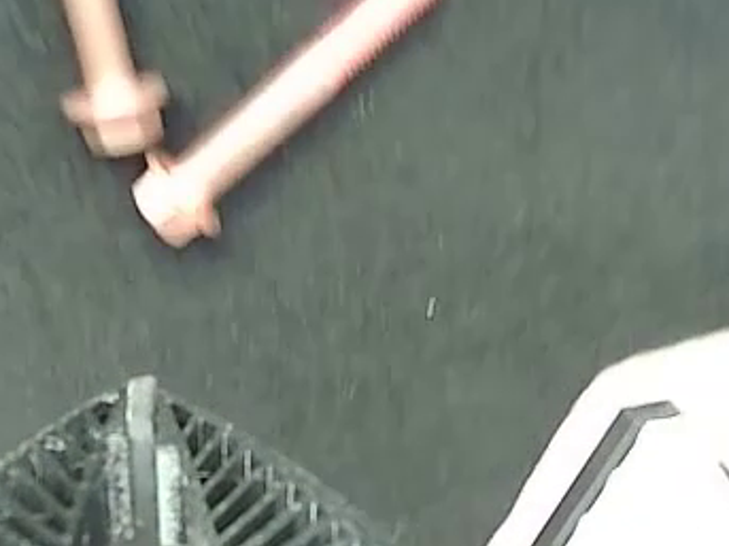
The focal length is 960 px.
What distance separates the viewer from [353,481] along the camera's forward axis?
0.796ft

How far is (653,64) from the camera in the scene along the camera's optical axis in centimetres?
19.9

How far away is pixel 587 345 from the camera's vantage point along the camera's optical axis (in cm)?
23.4

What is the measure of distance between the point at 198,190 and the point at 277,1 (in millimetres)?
40

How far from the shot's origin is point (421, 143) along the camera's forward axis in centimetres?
20.2

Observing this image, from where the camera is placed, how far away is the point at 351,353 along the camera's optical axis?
0.23 meters

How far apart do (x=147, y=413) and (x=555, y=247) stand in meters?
0.12

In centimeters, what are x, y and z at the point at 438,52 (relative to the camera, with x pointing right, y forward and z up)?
(1.4, 19.4, 4.3)

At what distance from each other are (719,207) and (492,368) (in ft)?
0.20

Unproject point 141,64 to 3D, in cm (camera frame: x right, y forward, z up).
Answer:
(-4.4, 18.8, 4.1)

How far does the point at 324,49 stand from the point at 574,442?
134mm

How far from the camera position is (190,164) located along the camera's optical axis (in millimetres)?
194

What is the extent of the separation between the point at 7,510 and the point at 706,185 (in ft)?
0.54

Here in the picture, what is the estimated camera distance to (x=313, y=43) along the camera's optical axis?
0.618 ft

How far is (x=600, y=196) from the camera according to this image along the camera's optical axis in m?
0.21

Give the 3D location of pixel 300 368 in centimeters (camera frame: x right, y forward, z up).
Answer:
(-1.5, 22.4, -2.2)

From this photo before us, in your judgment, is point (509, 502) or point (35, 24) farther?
point (509, 502)

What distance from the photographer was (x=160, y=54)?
187 millimetres
